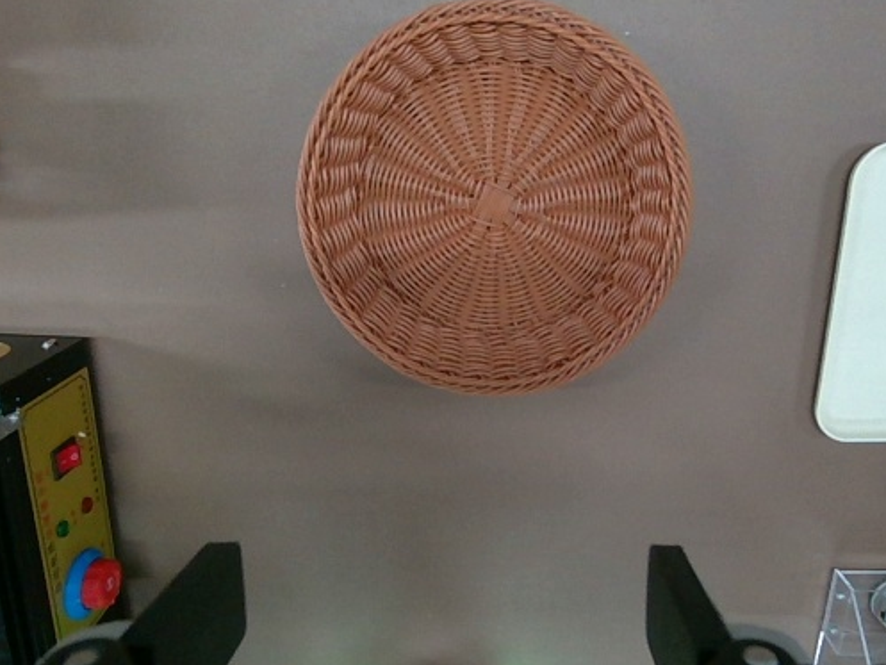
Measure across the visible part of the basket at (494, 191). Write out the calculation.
Actual span ≈ 28.9 cm
Edge pixels: (298, 196), (690, 196)
Span in the image = 690 - 298 = 392 px
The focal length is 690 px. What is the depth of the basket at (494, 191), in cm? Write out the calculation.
Depth = focal length * actual span / span in the image = 690 * 28.9 / 392 = 50.9 cm
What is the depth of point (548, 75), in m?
0.523
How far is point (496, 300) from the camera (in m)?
0.577
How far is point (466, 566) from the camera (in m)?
0.671
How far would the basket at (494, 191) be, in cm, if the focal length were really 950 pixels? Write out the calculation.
Depth = focal length * actual span / span in the image = 950 * 28.9 / 392 = 70.0 cm
